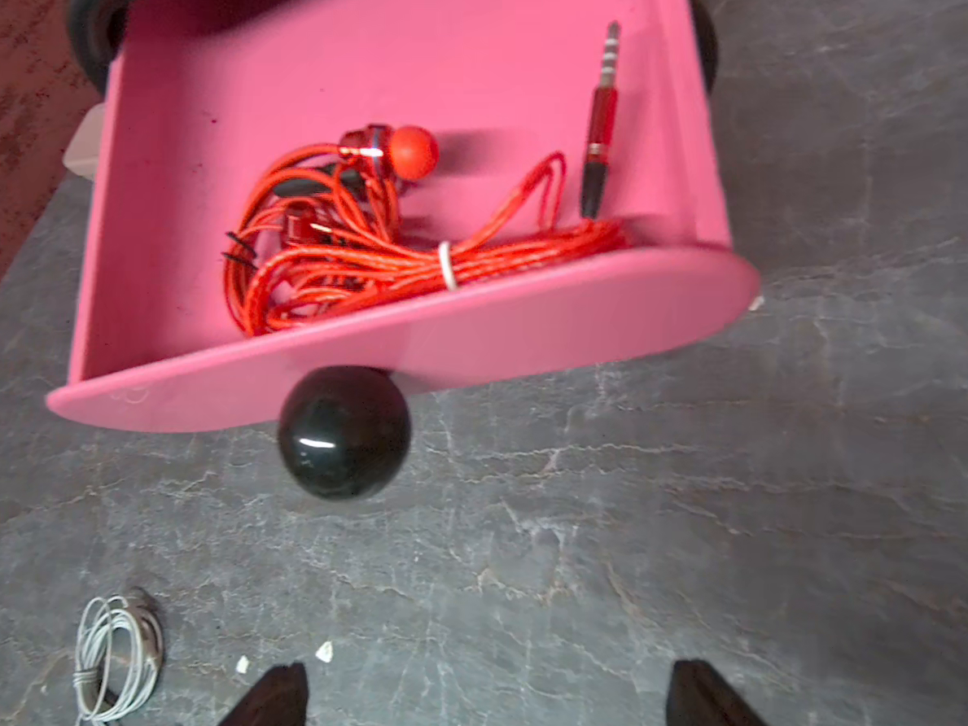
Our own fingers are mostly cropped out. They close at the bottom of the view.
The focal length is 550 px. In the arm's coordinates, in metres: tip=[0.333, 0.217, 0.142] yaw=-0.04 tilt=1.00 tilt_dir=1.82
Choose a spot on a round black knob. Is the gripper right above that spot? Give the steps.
Round black knob: pixel (345, 430)
Spot straight below the gripper: (625, 691)
Offset right in the picture: about -0.027 m
Offset up in the picture: about 0.046 m
Picture right, in the arm's axes = (cos(yaw), sin(yaw)) = (cos(-0.04), sin(-0.04)) = (0.999, -0.040)
Picture up, in the arm's axes = (-sin(yaw), cos(yaw)) = (0.040, 0.999)
Move = offset right * picture right + offset up * picture up = -0.027 * (0.999, -0.040) + 0.046 * (0.040, 0.999) = (-0.025, 0.047) m
Target = tip + move = (0.333, 0.217) + (-0.025, 0.047) = (0.308, 0.264) m
Length of the move = sqrt((-0.025)^2 + 0.047^2) = 0.053 m
Lined up (within 0.02 m)? 0.053 >= 0.02, so no
